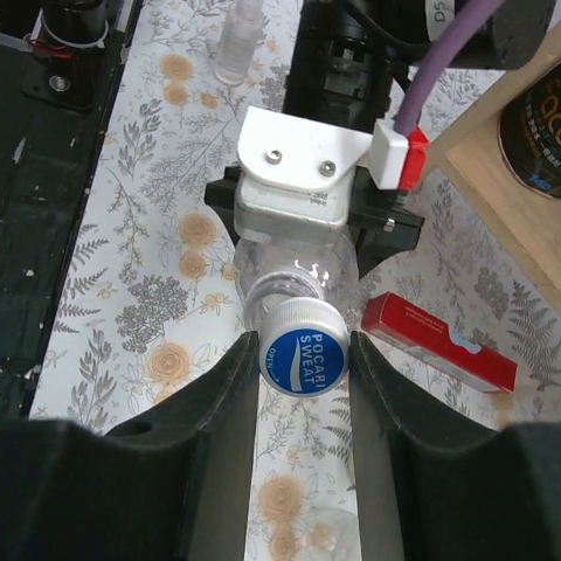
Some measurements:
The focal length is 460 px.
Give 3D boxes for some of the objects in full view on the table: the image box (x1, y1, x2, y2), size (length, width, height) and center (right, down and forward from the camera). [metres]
- red box: [361, 292, 517, 393]; [0.194, 0.044, 0.050]; [0.180, 0.081, 0.528] m

